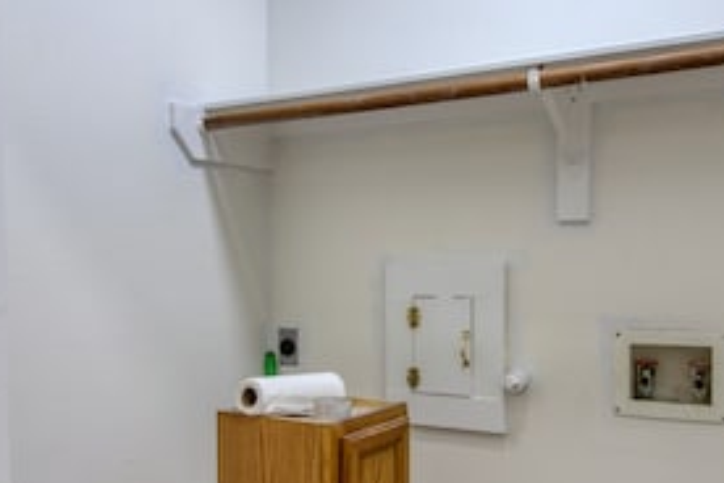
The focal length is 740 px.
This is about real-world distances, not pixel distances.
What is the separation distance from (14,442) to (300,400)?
2.03 feet

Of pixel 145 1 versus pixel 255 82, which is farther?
pixel 255 82

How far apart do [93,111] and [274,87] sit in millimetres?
717

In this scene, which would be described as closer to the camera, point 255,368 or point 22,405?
point 22,405

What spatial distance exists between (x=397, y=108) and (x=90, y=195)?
2.54ft

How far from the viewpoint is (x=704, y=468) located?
169 cm

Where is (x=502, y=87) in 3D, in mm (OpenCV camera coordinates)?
(321, -337, 1713)

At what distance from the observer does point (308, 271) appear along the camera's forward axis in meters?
2.33

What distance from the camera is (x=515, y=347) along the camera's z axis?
1.95 meters

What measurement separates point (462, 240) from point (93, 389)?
104 centimetres

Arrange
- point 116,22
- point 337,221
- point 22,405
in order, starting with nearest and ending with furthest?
point 22,405 < point 116,22 < point 337,221

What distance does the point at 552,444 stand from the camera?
1877 millimetres

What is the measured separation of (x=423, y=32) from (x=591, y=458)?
4.13 ft

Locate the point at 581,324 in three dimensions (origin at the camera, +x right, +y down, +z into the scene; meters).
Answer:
(0.57, 0.22, 1.87)

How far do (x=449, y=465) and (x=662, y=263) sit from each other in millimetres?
789

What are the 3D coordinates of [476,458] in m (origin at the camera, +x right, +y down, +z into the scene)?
(0.32, 0.61, 1.98)

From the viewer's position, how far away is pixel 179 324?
205 cm

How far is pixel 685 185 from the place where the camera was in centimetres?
177

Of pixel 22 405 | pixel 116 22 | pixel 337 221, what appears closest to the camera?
pixel 22 405

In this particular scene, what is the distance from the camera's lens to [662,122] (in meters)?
1.81

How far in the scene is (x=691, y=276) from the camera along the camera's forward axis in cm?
175

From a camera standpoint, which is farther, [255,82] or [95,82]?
[255,82]

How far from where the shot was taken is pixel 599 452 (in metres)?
1.81
